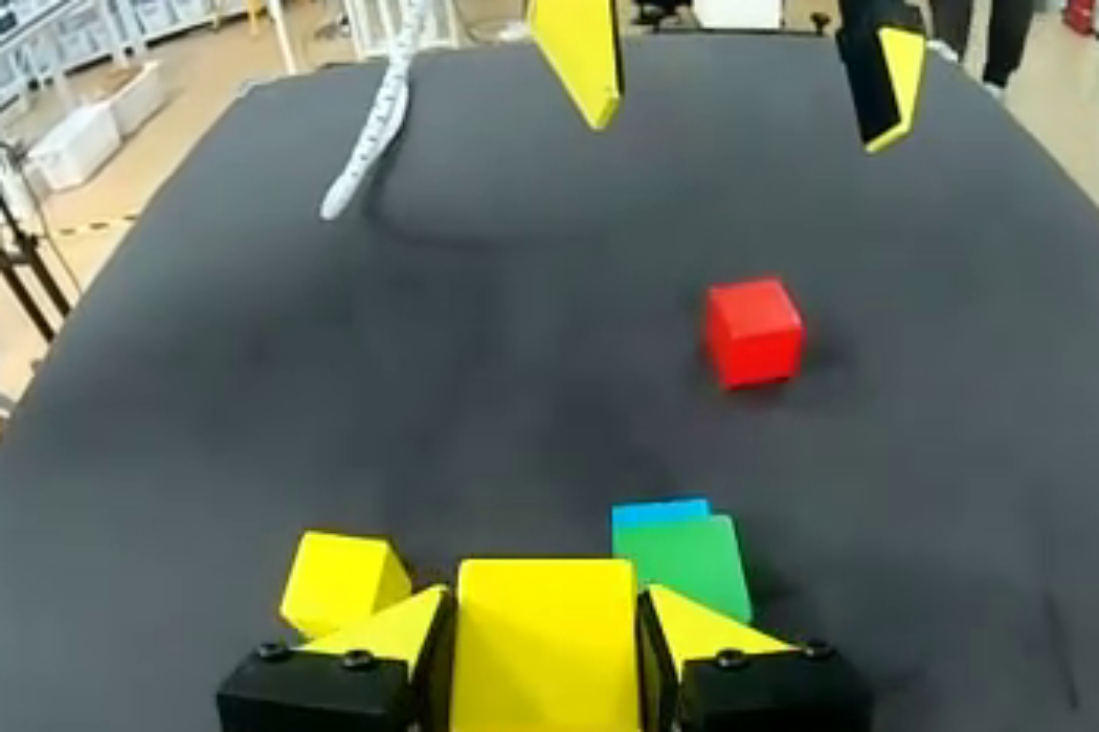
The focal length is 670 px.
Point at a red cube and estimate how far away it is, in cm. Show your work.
Position in the image: (755, 322)
Edges: (746, 285), (762, 381)
Apparent size = √((762 − 746)² + (381 − 285)²) = 97 px
Actual size ≈ 3.9 cm
Depth = focal length × actual size / apparent size = 670 × 3.9 / 97 = 26.9 cm
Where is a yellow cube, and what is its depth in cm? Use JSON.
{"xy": [343, 579], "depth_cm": 18.4}
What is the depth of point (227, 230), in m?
0.378
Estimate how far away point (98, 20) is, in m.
3.371
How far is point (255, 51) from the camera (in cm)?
300.6
